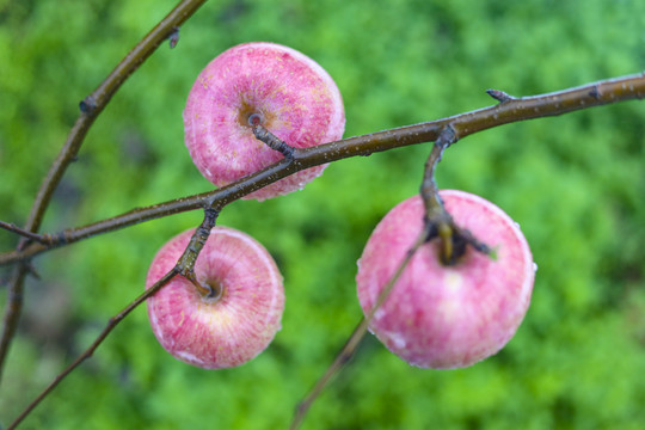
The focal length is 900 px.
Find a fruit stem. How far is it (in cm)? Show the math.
Position in the image: (438, 210)
Opposite edges: (441, 130), (454, 264)
Apparent size = √((454 − 441)² + (264 − 130)²) = 135 px
Actual size ≈ 5.2 cm
Depth = focal length × actual size ÷ apparent size = 900 × 5.2 ÷ 135 = 34.7 cm
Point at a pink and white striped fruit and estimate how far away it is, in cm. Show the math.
Position in the image: (442, 290)
Opposite edges: (366, 312), (530, 257)
Apparent size = √((530 − 366)² + (312 − 257)²) = 173 px
Actual size ≈ 7.1 cm
Depth = focal length × actual size ÷ apparent size = 900 × 7.1 ÷ 173 = 36.9 cm
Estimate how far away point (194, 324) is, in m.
0.426
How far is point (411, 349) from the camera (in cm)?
37.4
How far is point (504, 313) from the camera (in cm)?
36.8
